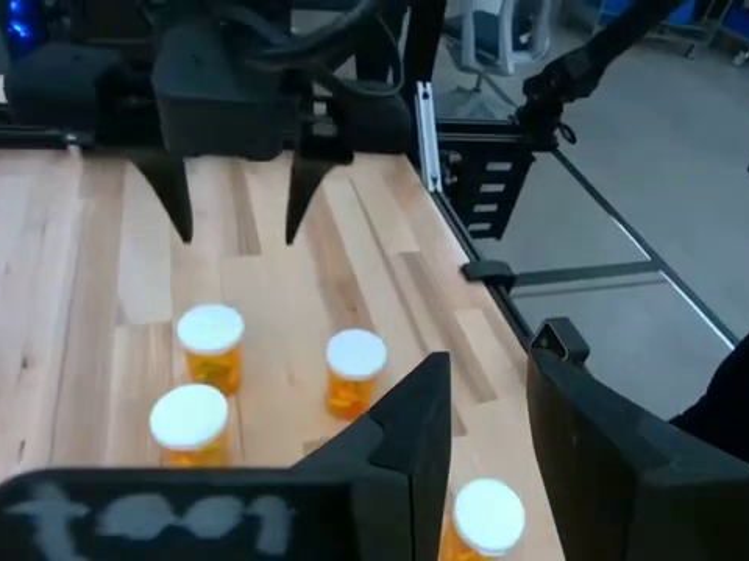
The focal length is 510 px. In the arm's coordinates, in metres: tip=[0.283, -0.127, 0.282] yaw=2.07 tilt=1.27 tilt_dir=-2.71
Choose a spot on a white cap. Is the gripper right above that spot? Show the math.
White cap: at (189, 413)
Going straight down, the gripper lands: below the picture
Error right in the picture ~ -0.131 m
Error up in the picture ~ 0.129 m
Picture right, in the arm's axes = (cos(yaw), sin(yaw)) = (cos(2.07), sin(2.07)) = (-0.479, 0.878)
Picture up, in the arm's axes = (-sin(yaw), cos(yaw)) = (-0.878, -0.479)
Move = error right * picture right + error up * picture up = -0.131 * (-0.479, 0.878) + 0.129 * (-0.878, -0.479) = (-0.051, -0.177) m
Target = tip + move = (0.283, -0.127) + (-0.051, -0.177) = (0.232, -0.304) m
Distance to move = sqrt((-0.051)**2 + (-0.177)**2) = 0.184 m
Lined up (within 0.02 m)? 0.184 >= 0.02, so no
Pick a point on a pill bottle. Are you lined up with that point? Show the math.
Pill bottle: at (211, 324)
Going straight down, the gripper lands: below the picture
Error right in the picture ~ -0.144 m
Error up in the picture ~ 0.203 m
Picture right, in the arm's axes = (cos(yaw), sin(yaw)) = (cos(2.07), sin(2.07)) = (-0.479, 0.878)
Picture up, in the arm's axes = (-sin(yaw), cos(yaw)) = (-0.878, -0.479)
Move = error right * picture right + error up * picture up = -0.144 * (-0.479, 0.878) + 0.203 * (-0.878, -0.479) = (-0.109, -0.224) m
Target = tip + move = (0.283, -0.127) + (-0.109, -0.224) = (0.174, -0.351) m
Distance to move = sqrt((-0.109)**2 + (-0.224)**2) = 0.249 m
Lined up (within 0.02 m)? 0.249 >= 0.02, so no
